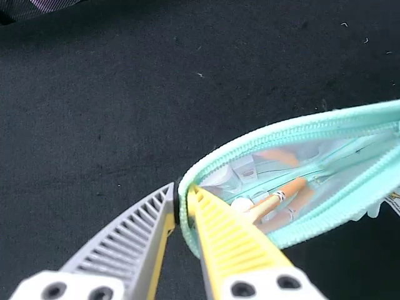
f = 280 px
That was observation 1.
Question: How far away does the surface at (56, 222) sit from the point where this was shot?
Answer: 314mm

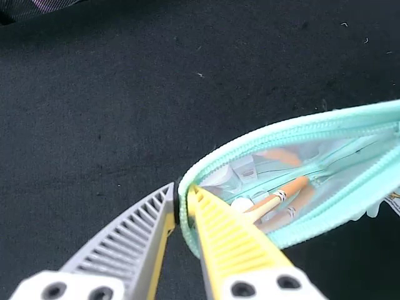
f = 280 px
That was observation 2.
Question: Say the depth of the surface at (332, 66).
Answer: 303mm

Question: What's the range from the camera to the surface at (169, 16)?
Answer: 340mm

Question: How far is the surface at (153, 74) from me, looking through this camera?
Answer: 329mm

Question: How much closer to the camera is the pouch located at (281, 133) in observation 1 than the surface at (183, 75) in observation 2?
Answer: 193mm

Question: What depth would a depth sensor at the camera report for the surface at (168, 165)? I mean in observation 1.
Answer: 308mm

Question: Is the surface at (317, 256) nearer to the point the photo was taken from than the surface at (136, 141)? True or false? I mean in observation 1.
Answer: true

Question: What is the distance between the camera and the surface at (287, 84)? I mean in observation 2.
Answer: 306mm

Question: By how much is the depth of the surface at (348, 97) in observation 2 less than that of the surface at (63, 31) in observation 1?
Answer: 60mm

